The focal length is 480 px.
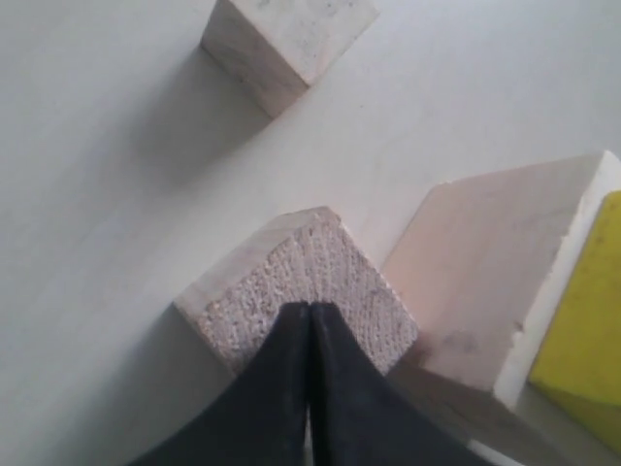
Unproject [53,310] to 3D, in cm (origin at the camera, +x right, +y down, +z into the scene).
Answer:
(-8.0, 3.1, 15.1)

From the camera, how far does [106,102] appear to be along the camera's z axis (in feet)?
0.529

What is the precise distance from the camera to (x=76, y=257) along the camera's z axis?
6.07 inches

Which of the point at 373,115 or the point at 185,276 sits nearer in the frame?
the point at 185,276

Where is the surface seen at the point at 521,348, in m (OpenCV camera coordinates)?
(0.053, 0.034, 0.119)

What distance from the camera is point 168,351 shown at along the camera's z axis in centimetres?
16.3

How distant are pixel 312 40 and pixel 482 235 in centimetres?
8.3

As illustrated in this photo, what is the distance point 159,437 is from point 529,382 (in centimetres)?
11.6

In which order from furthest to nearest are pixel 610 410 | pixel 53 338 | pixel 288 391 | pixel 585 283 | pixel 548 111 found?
pixel 548 111 → pixel 53 338 → pixel 585 283 → pixel 610 410 → pixel 288 391

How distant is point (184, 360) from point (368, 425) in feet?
0.365

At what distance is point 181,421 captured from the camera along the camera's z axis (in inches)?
6.40

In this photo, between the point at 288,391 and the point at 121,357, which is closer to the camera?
the point at 288,391

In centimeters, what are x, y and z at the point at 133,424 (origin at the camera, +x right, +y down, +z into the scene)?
(-5.7, 6.9, 15.7)

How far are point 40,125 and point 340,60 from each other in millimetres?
113

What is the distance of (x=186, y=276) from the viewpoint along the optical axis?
0.167m

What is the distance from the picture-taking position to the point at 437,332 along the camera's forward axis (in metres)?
0.144

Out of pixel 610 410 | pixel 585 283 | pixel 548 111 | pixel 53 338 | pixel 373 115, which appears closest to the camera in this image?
pixel 610 410

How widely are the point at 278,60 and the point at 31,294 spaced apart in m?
0.105

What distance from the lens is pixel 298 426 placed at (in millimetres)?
68

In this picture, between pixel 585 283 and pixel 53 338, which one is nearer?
pixel 585 283

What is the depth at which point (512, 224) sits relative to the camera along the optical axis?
14.9 cm

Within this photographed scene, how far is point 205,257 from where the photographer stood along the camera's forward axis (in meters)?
0.170
